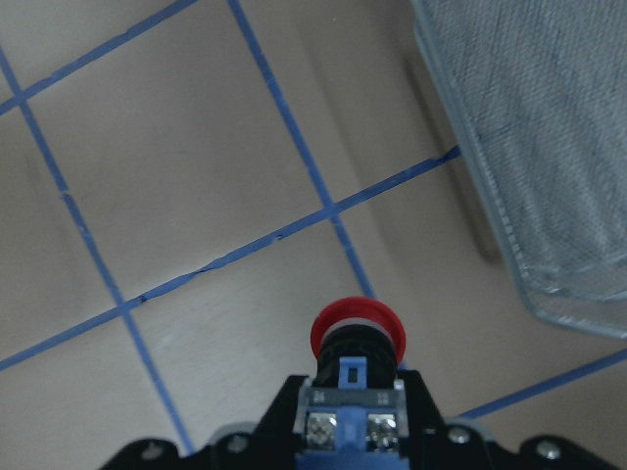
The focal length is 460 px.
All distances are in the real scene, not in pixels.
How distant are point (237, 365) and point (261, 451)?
37.7cm

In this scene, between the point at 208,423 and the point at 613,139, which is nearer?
the point at 613,139

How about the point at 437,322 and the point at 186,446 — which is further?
the point at 186,446

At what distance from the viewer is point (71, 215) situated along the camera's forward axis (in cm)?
47.0

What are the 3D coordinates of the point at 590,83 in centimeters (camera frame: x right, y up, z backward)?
(23.4, 12.9, -38.6)

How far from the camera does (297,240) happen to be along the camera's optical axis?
1.469 ft

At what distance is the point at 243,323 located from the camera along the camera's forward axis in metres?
0.463

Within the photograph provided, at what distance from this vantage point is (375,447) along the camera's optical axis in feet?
0.368

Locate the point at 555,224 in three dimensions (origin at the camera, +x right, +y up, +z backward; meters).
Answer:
(0.212, 0.009, -0.401)

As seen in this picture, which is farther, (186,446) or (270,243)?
(186,446)

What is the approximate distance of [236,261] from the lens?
1.497 ft

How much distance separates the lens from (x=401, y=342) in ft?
0.629

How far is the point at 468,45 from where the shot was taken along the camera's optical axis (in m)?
0.403

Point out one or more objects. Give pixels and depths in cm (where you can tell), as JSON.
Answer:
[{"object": "button", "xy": [358, 336], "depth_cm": 17.1}, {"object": "wire-mesh shelf", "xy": [549, 147]}]

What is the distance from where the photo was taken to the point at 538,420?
0.442 m

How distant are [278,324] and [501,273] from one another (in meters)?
0.221

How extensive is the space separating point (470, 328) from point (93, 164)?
40.8 cm

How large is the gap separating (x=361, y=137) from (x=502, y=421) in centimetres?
30.9
